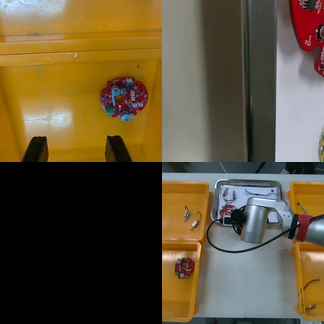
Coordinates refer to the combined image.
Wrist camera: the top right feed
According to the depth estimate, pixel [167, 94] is 10.5 centimeters from the camera.
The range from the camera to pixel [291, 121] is 14.1 centimeters.
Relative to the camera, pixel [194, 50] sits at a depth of 10.4 centimeters.
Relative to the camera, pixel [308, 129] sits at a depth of 14.6 centimeters.
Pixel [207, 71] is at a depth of 10.8 centimeters.
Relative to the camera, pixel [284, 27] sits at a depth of 12.1 centimeters.
